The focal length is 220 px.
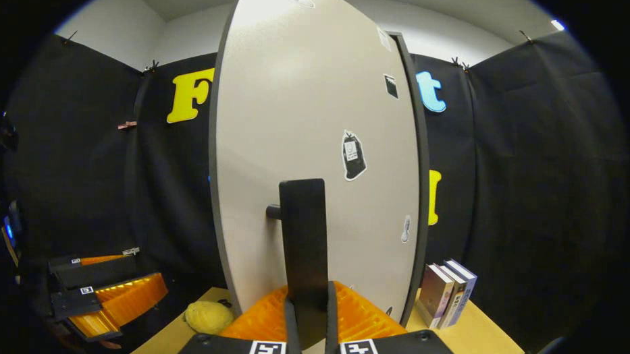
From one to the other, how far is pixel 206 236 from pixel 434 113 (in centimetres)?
115.5

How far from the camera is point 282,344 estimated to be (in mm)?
62

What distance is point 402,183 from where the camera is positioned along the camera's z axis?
28.3cm

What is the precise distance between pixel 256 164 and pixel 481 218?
1042 mm

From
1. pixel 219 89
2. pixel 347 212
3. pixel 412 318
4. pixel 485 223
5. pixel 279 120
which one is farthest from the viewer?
pixel 485 223

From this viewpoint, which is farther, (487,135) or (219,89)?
(487,135)

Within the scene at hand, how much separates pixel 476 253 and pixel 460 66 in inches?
44.08

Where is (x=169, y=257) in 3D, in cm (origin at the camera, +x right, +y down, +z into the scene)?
(-65.2, 40.2, 74.0)

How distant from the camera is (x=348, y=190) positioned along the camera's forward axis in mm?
200

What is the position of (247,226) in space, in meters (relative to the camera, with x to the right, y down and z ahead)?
(-0.042, 0.035, 0.128)

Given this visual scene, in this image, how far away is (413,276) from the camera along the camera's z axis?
0.325m

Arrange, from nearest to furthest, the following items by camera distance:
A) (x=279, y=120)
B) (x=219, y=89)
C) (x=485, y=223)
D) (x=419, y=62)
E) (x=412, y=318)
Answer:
(x=219, y=89), (x=279, y=120), (x=412, y=318), (x=485, y=223), (x=419, y=62)

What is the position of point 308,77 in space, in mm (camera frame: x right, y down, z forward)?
(-5, -101, 175)

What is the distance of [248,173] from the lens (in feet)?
0.438

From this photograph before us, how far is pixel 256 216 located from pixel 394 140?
21.5 centimetres

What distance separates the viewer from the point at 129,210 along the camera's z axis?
68.7 cm

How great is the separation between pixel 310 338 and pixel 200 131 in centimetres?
91.8

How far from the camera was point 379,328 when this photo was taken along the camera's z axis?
75 millimetres

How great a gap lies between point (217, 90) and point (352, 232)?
180 millimetres

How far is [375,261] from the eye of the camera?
23.5 cm

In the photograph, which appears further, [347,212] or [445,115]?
[445,115]

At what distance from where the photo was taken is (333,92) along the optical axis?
0.196 meters

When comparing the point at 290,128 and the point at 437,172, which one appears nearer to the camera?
the point at 290,128
